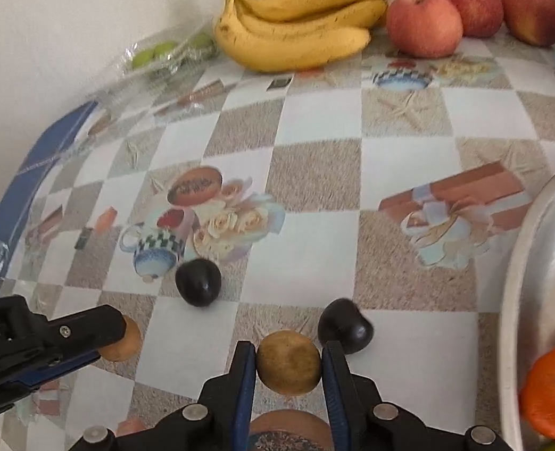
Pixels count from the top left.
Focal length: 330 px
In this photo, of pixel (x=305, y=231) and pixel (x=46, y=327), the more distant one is pixel (x=305, y=231).
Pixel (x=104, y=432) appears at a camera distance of 2.4 in.
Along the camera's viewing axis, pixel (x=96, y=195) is 12.4 in out.
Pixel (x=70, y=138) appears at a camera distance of 18.5 in.
